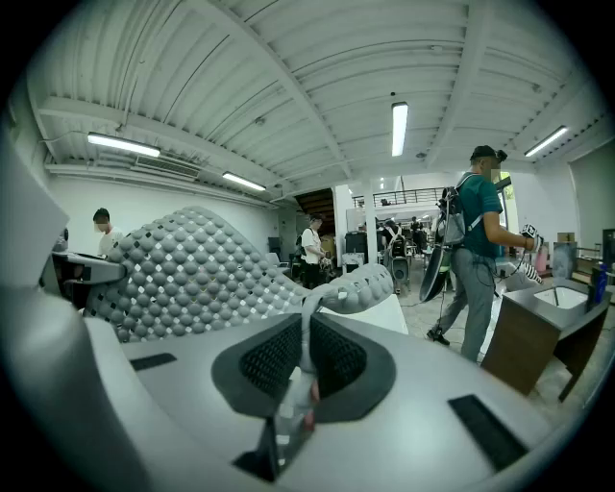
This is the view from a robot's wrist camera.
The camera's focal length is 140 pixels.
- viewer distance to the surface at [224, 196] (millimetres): 3339
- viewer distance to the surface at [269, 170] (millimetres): 3112
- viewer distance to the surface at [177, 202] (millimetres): 2606
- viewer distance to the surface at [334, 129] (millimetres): 1916
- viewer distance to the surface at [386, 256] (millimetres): 2585
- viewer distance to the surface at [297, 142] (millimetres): 2211
